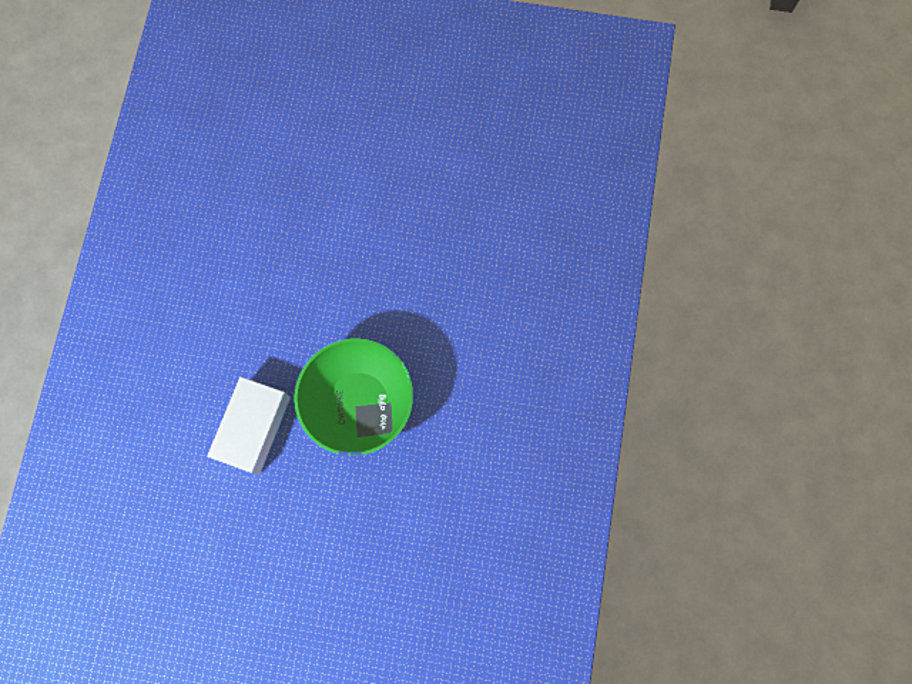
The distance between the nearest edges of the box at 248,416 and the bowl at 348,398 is 18 millimeters.
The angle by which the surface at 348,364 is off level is 39°.
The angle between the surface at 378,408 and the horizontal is 1°.
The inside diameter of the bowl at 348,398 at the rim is 147 millimeters.
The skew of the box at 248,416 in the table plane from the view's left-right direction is 71°.
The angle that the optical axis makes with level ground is 77°.
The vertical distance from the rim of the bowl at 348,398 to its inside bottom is 47 millimeters.
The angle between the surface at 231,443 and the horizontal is 0°.
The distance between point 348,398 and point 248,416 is 134 millimeters.
